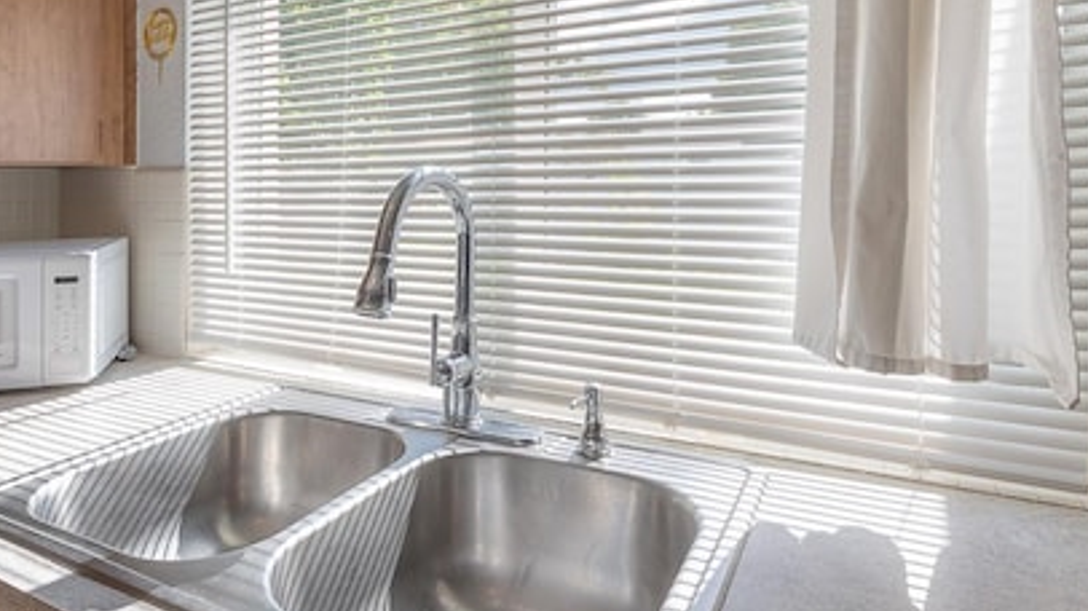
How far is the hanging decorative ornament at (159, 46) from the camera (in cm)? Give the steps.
Opposite edges: (169, 6), (161, 78)
Real size ≈ 17.5 cm
Size in the image = sqrt((169 - 161)^2 + (78 - 6)^2) = 72 px
Focal length ≈ 720 px
Depth = focal length * real size / size in the image = 720 * 17.5 / 72 = 175.0 cm
